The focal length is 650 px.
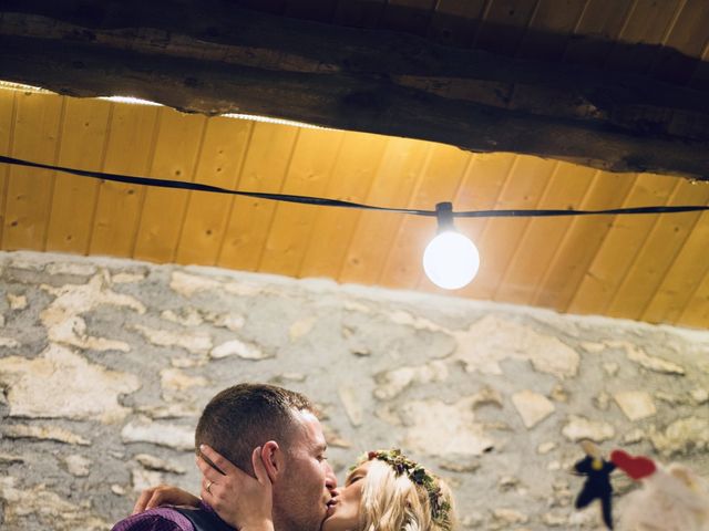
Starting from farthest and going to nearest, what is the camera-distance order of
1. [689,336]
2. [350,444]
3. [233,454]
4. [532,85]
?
[689,336], [350,444], [532,85], [233,454]

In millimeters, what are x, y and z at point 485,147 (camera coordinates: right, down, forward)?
(480, -432, 2393)

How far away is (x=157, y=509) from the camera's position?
1.81 m

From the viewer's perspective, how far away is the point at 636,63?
268 cm

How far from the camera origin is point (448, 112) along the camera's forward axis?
236 cm

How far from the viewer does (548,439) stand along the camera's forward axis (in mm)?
3150

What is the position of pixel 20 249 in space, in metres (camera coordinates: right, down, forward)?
(-1.51, -0.07, 2.96)

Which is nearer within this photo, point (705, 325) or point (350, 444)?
point (350, 444)

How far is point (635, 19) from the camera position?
2.55m

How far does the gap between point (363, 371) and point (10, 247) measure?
1.70m

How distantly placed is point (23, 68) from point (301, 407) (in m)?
1.41

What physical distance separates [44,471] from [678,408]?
2.98 m

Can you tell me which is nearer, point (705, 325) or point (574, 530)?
point (574, 530)

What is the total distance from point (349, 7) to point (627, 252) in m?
1.90

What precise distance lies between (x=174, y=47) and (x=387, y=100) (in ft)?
2.42

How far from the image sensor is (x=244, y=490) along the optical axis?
1902 millimetres

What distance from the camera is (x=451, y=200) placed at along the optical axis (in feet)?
10.2

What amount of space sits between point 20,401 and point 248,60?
165 cm

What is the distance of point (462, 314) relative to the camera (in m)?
3.37

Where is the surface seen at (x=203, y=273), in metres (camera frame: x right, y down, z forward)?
(-0.73, 0.04, 3.14)

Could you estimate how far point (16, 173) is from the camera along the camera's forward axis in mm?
2818

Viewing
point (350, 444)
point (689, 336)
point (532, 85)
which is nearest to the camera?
point (532, 85)
